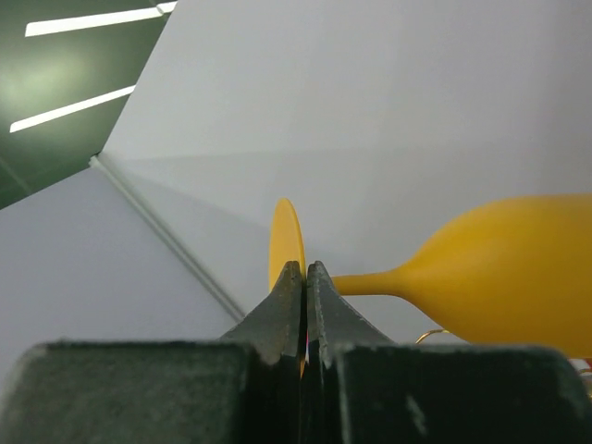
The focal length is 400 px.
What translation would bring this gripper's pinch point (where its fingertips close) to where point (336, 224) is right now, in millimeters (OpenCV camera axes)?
(77, -13, 643)

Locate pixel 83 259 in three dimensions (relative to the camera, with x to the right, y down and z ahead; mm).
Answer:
(-493, 87, 943)

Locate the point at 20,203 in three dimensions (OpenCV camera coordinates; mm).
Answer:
(-618, -43, 913)

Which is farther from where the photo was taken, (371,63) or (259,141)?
(259,141)

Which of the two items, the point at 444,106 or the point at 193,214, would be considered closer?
the point at 444,106

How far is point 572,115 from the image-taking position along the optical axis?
1.645 ft

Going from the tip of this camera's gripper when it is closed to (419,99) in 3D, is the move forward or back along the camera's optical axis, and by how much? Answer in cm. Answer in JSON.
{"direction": "forward", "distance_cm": 44.3}

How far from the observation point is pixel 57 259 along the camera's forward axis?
91.0 centimetres

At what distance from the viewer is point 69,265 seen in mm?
919

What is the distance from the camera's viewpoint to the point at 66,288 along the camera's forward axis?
35.29 inches

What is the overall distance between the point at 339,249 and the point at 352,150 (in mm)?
222

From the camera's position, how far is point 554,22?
46.6 centimetres

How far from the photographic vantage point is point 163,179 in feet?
3.25

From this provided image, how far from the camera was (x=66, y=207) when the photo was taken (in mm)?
965

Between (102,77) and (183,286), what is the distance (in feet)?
4.24

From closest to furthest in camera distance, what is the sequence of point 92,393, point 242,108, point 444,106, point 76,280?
1. point 92,393
2. point 444,106
3. point 242,108
4. point 76,280

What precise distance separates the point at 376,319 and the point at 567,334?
75.3 cm

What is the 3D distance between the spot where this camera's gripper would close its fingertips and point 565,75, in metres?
0.51

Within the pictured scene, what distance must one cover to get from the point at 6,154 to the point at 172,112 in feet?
3.65

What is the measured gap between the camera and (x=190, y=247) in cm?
108.2

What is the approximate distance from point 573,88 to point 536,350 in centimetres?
58.8

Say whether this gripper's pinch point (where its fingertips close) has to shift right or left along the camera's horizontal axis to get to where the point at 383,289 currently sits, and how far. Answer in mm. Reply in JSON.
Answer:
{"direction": "right", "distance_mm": 33}

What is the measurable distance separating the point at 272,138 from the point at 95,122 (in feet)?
4.47

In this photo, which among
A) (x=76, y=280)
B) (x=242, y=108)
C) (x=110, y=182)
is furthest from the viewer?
(x=110, y=182)

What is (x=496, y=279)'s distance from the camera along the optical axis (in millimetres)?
146

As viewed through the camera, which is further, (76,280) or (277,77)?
(76,280)

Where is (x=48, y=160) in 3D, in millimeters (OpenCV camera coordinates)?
(-987, -246, 1621)
